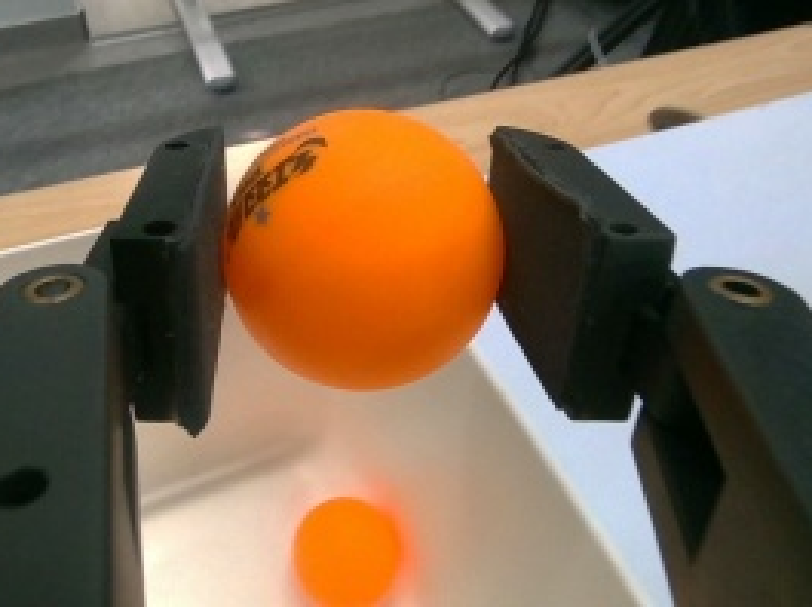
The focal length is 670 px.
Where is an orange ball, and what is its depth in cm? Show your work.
Location: (350, 550)
Edges: (292, 551), (402, 551)
Apparent size = 402 − 292 = 110 px
Actual size ≈ 4.2 cm
Depth = focal length × actual size / apparent size = 670 × 4.2 / 110 = 25.6 cm
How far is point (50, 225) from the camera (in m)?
0.421
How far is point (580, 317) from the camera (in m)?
0.083
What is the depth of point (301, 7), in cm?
189.9
